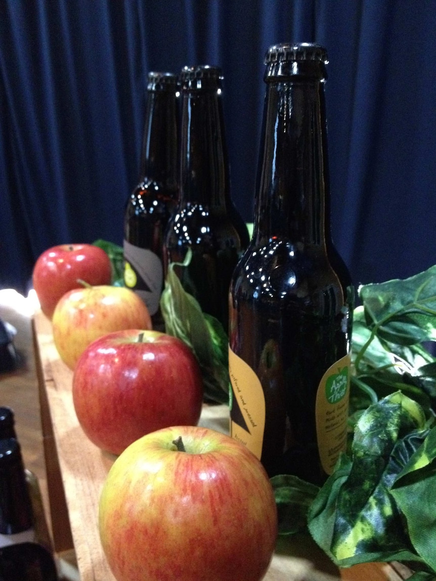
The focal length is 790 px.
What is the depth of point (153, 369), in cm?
47.8
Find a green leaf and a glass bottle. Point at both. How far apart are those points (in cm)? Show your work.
Green leaf: pixel (367, 488), depth ≈ 37.8 cm
Glass bottle: pixel (292, 287), depth ≈ 41.3 cm
Difference across the image ≈ 10.2 cm
Depth difference = 41.3 − 37.8 = 3.5 cm
Total distance = √(difference across the image² + depth difference²) = √(10.2² + 3.5²) = 10.8 cm
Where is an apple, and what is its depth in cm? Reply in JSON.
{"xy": [135, 387], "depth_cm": 47.4}
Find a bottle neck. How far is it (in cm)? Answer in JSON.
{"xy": [293, 164], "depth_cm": 41.7}
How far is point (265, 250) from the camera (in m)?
0.432
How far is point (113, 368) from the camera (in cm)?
47.8
